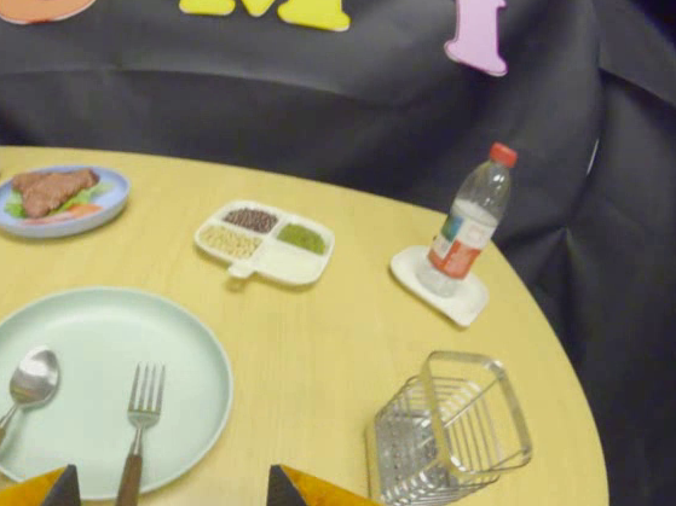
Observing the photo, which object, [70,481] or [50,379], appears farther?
[50,379]

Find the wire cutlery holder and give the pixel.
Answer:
(449, 432)

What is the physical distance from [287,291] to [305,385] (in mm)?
141

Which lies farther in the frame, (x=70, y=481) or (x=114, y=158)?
(x=114, y=158)

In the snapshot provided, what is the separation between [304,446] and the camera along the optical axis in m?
0.262

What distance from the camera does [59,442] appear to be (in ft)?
0.595

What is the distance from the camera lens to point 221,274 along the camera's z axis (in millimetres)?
424

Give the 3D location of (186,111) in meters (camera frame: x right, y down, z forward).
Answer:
(-0.320, -0.392, 0.814)

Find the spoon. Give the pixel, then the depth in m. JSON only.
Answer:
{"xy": [35, 376], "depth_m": 0.212}

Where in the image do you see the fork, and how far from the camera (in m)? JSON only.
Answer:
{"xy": [132, 469], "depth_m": 0.176}

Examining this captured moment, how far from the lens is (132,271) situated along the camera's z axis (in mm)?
384

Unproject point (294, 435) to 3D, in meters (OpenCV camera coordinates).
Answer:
(-0.024, 0.158, 0.268)

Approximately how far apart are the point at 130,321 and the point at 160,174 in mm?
438

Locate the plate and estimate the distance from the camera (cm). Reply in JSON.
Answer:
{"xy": [180, 342], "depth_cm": 29.7}

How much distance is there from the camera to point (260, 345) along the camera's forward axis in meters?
0.343

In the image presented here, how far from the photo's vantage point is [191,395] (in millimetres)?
258

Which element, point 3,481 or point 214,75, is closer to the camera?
point 3,481

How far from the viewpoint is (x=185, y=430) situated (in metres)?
0.228

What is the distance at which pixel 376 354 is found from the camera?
37.9cm

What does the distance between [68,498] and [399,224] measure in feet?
2.160

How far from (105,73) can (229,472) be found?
95.2 cm
